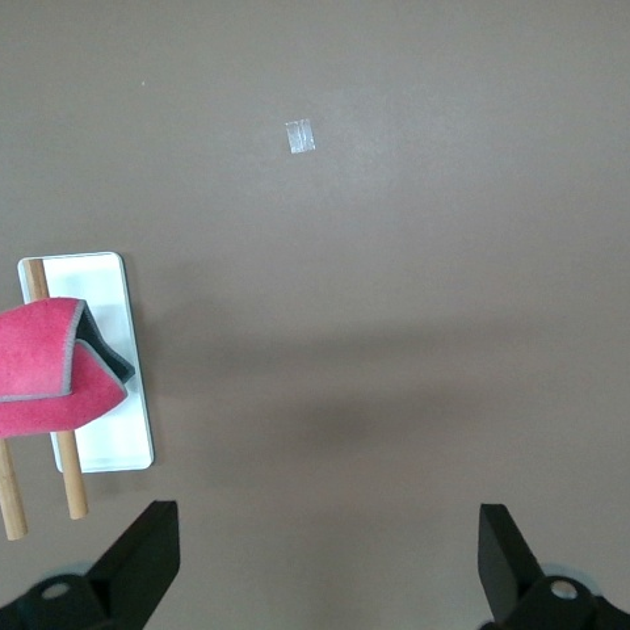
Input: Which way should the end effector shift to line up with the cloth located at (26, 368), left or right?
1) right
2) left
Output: 2
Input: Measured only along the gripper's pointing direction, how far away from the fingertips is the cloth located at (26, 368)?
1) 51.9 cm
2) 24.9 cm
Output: 2
